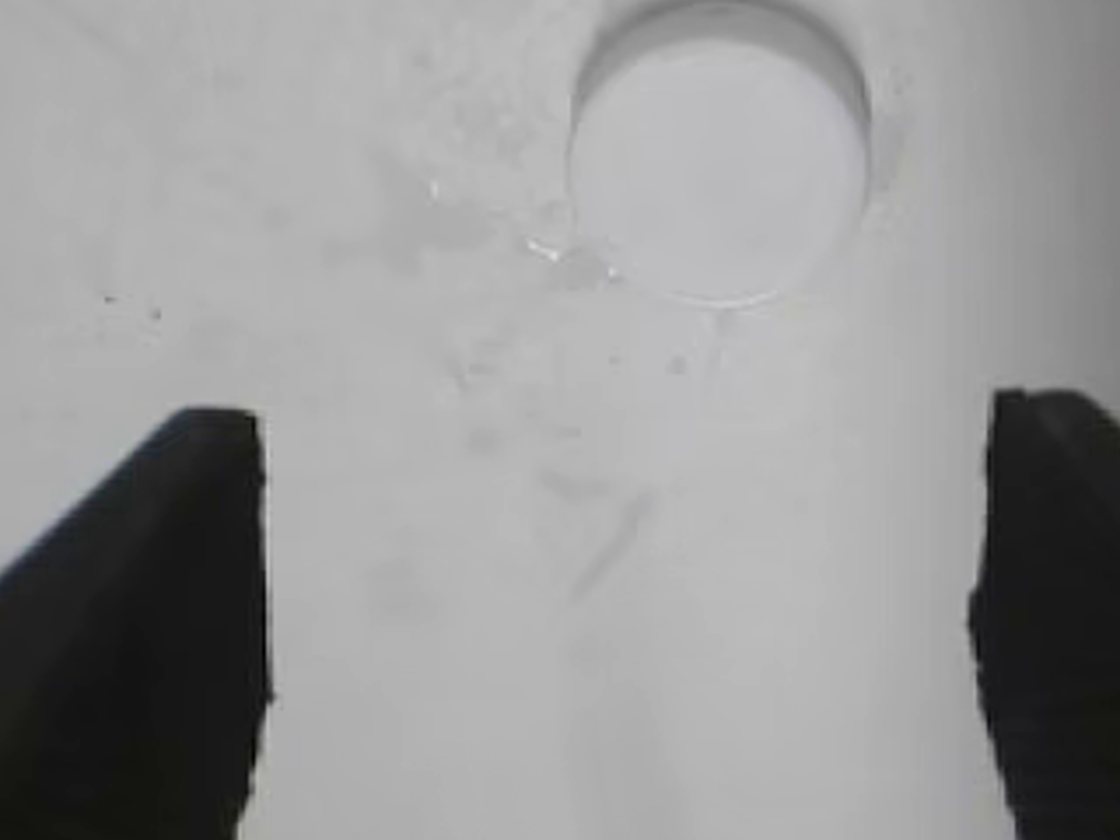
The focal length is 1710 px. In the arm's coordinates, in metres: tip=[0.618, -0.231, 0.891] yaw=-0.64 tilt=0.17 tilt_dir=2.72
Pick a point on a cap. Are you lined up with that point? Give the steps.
Cap: pixel (719, 152)
Spot straight below the gripper: (749, 2)
Offset right in the image ~ -0.003 m
Offset up in the image ~ -0.020 m
Image right, in the arm's axes = (cos(yaw), sin(yaw)) = (cos(-0.64), sin(-0.64)) = (0.802, -0.597)
Image up, in the arm's axes = (-sin(yaw), cos(yaw)) = (0.597, 0.802)
Move = offset right * image right + offset up * image up = -0.003 * (0.802, -0.597) + (-0.020) * (0.597, 0.802) = (-0.014, -0.014) m
Target = tip + move = (0.618, -0.231) + (-0.014, -0.014) = (0.604, -0.245) m
Distance to move = sqrt((-0.014)**2 + (-0.014)**2) = 0.01980 m
Lined up (within 0.02 m)? 0.01980 < 0.02, so yes
